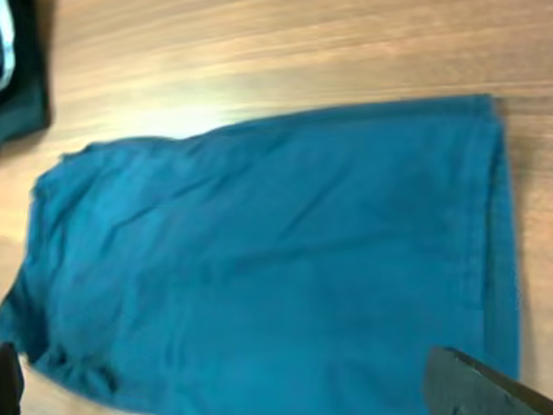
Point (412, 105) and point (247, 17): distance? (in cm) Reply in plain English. The Euclidean distance from point (412, 105) to point (247, 17) measures 20.5 centimetres.
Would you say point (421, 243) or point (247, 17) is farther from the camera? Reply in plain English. Of point (421, 243) and point (247, 17), the one farther from the camera is point (247, 17).
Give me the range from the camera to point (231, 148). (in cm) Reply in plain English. The estimated depth of point (231, 148) from the camera is 36.0 centimetres.
